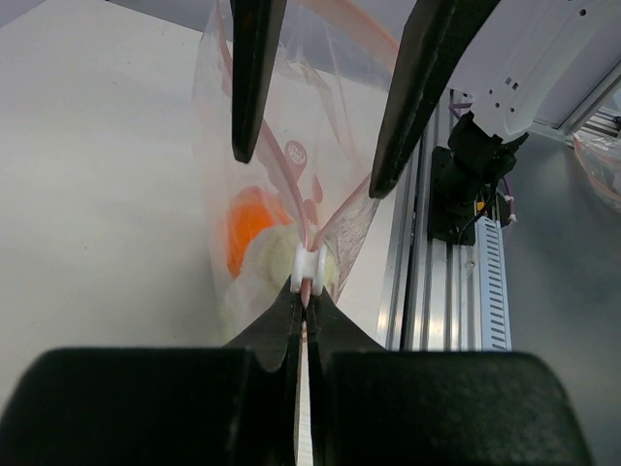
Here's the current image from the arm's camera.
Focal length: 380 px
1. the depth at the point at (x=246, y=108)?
Estimated at 10.0 cm.
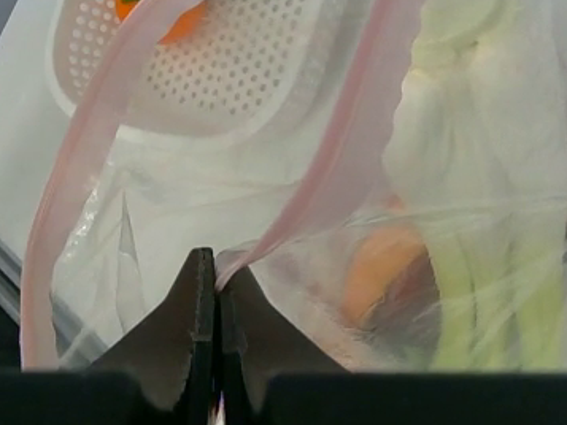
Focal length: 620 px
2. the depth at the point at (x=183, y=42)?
Estimated at 52.5 cm.
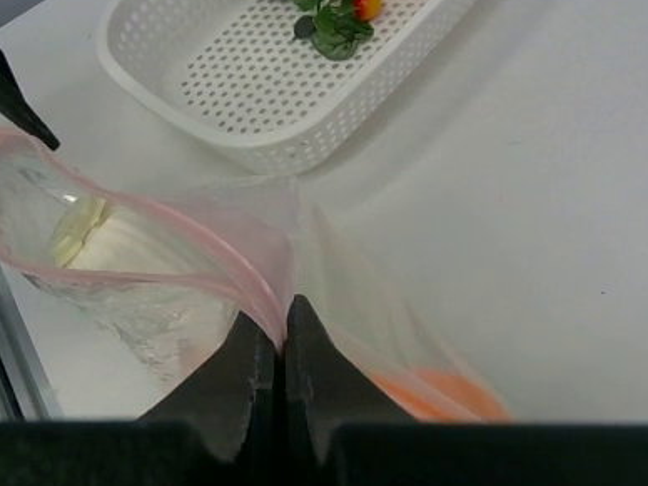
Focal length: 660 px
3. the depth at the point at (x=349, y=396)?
Estimated at 8.9 cm.
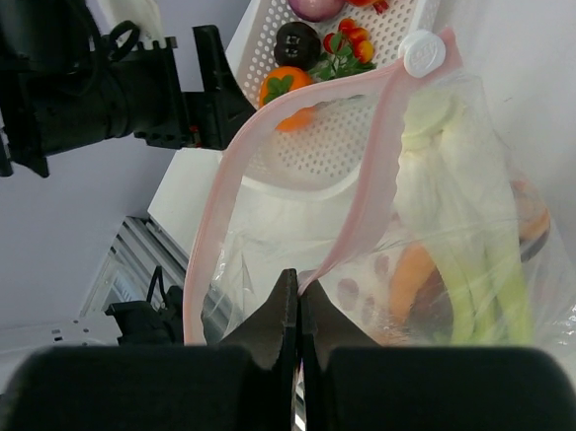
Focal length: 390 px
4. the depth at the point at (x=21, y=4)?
Estimated at 23.0 cm.
